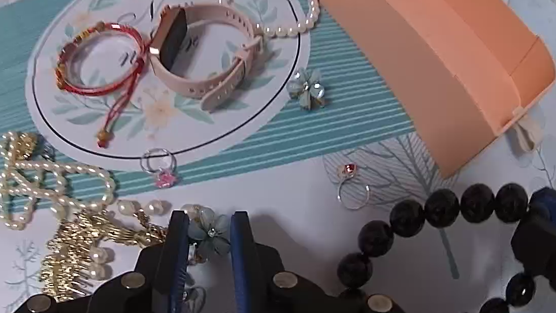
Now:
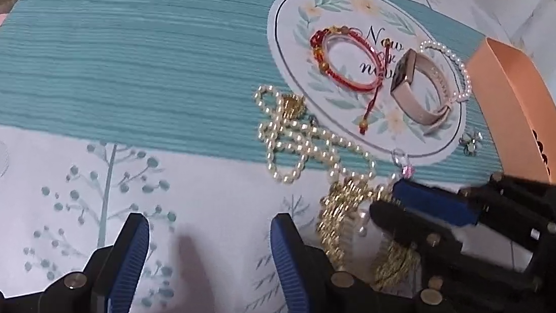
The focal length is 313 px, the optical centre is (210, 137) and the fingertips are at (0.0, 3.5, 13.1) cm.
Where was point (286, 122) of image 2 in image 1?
[18, 165]
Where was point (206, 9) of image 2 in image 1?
out of view
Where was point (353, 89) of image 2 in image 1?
[100, 94]
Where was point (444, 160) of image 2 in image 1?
[252, 136]
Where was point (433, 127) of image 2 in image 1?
[218, 96]
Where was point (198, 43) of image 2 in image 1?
out of view
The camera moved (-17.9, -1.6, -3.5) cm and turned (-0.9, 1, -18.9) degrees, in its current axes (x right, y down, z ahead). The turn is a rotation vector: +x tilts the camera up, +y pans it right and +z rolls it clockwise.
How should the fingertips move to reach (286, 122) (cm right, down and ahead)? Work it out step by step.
Same point in image 1: (18, 165)
Lens distortion: too large to triangulate
Estimated depth: about 21.1 cm
Right of the camera: about 5.3 cm
Down from the camera: about -1.0 cm
Offset = (right, down, depth) - fingertips = (5.3, -1.0, 21.1) - (0.0, 3.5, 13.1) = (5.3, -4.5, 8.0) cm
Is that point where the fingertips would close? no
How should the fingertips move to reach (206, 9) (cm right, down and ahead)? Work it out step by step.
Same point in image 1: out of view, so can't triangulate
Estimated depth: about 26.4 cm
Right of the camera: about -0.4 cm
Down from the camera: about -11.4 cm
Offset = (right, down, depth) - fingertips = (-0.4, -11.4, 26.4) - (0.0, 3.5, 13.1) = (-0.4, -14.9, 13.3) cm
Is that point where the fingertips would close? no
